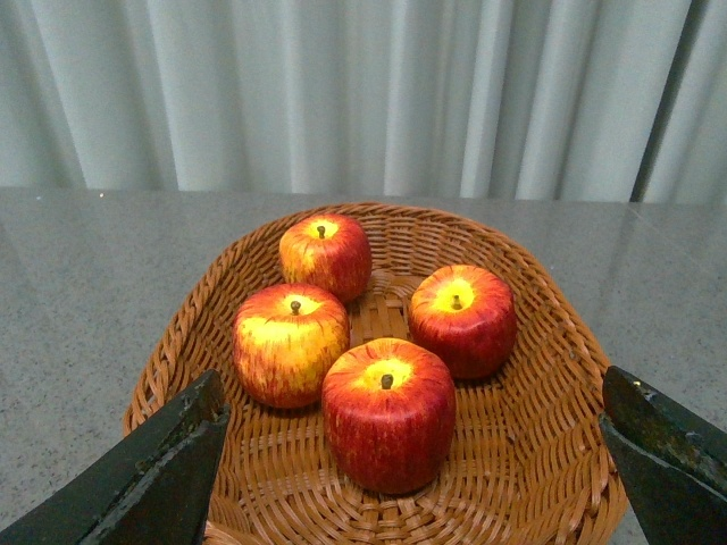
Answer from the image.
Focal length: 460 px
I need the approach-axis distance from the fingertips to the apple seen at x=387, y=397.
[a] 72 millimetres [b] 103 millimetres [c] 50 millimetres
a
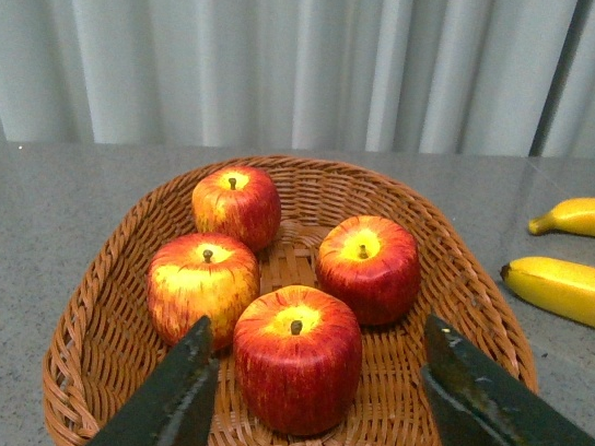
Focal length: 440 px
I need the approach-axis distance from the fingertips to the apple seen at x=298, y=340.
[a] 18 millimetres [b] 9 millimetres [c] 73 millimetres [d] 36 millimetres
c
